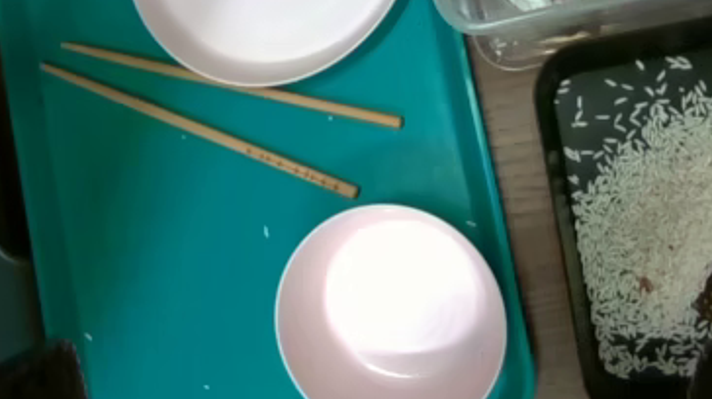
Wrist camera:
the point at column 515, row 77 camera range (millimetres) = 341
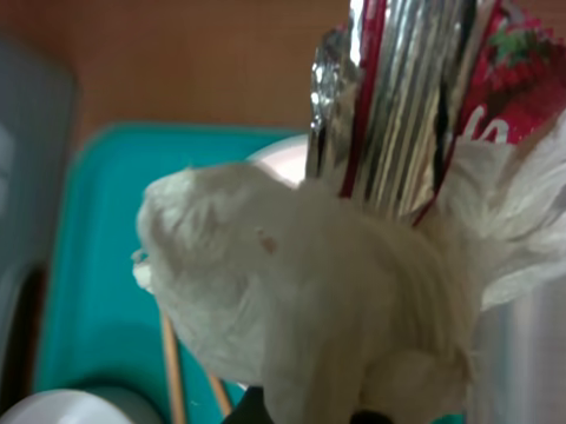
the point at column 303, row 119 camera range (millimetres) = 265
